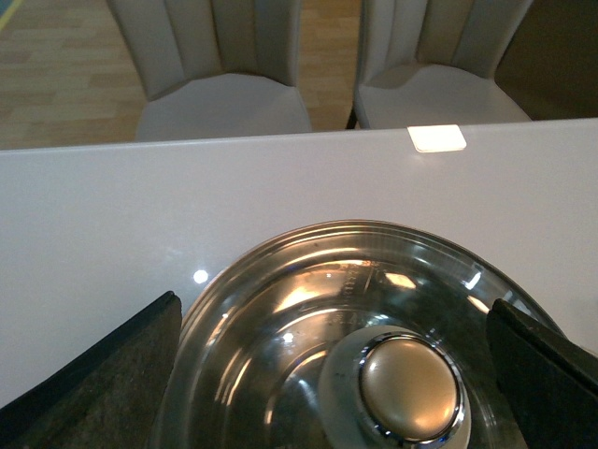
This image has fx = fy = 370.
What's the straight distance from the surface at [578, 421] over to the surface at [539, 210]?
Answer:
481 mm
Is the surface at [481, 274] at a shallower depth than the surface at [539, 210]?
Answer:
Yes
Can you tell if the surface at [487, 15] is more than 820 mm away from the camera?
Answer:
Yes
How far does the surface at [578, 421] lie from the point of view of this shot?
Answer:
71 mm
Say whether the surface at [230, 418] is located less than 100 mm from the camera that shot this.
Answer:
No
From where this photo was taken, how far away is the surface at [377, 230]?
Answer:
267 mm
